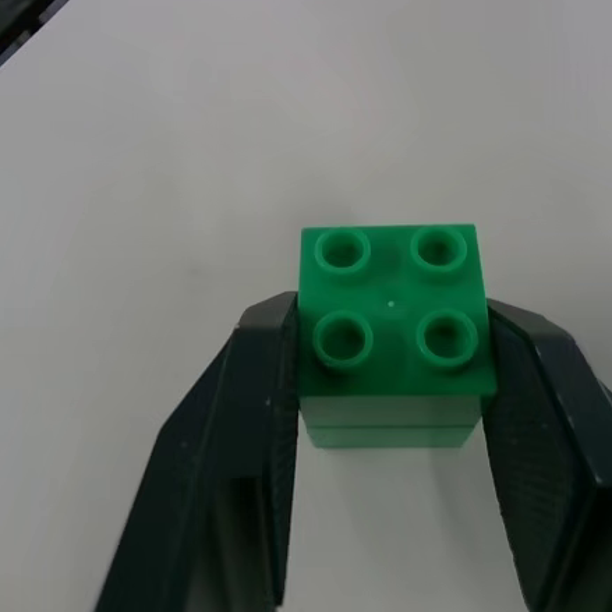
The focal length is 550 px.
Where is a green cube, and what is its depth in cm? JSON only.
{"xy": [396, 367], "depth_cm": 8.6}
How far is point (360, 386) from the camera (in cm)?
8.6
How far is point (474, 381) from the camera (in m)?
0.085
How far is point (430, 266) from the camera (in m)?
0.090
